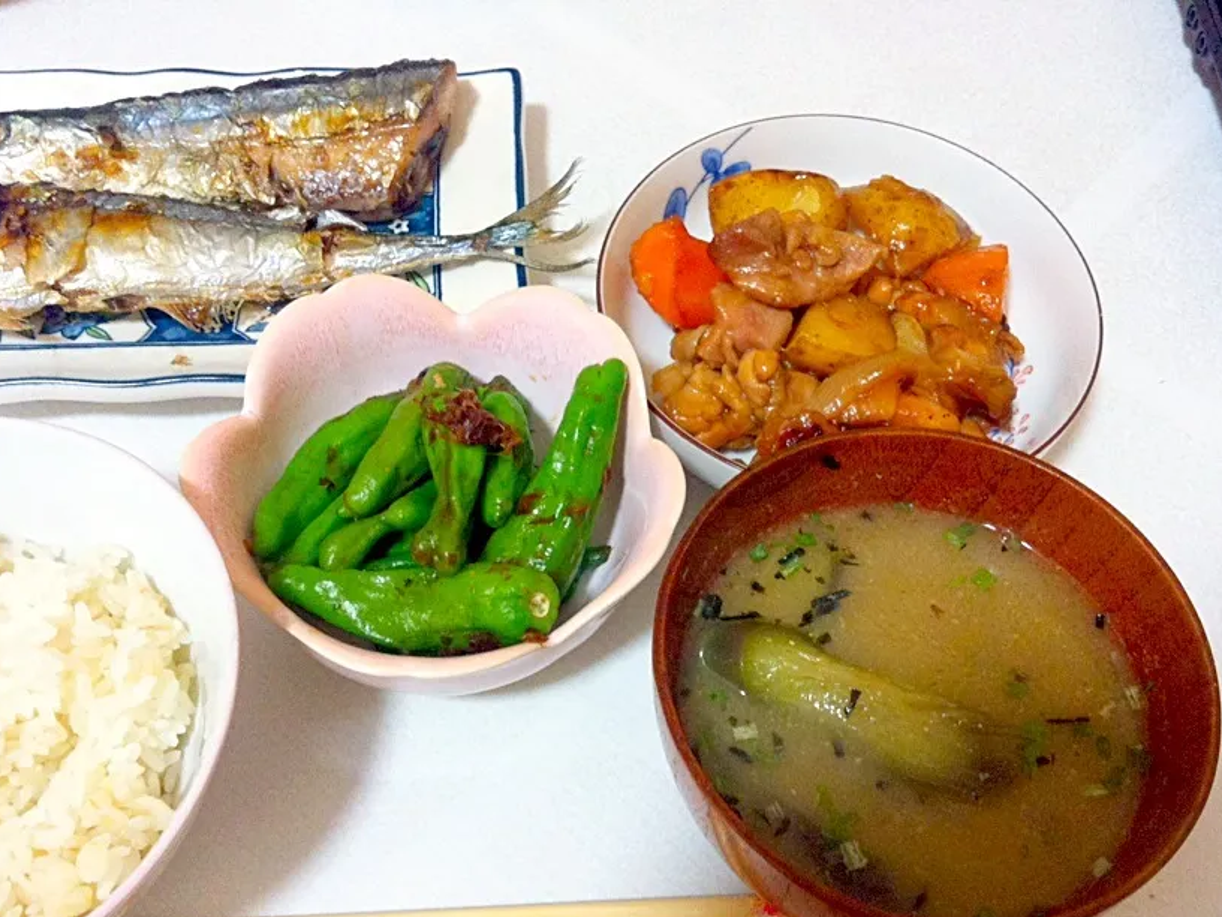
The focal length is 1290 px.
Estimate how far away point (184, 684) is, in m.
0.278
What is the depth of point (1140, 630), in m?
0.277
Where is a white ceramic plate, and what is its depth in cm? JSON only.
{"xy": [858, 161], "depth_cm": 39.4}
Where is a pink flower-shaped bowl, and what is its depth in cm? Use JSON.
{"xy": [391, 357], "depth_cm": 32.3}
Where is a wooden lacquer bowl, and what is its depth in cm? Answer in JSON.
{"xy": [1044, 529], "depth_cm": 28.9}
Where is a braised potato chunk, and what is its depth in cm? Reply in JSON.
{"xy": [776, 197], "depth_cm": 37.1}
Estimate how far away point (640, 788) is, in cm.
31.0
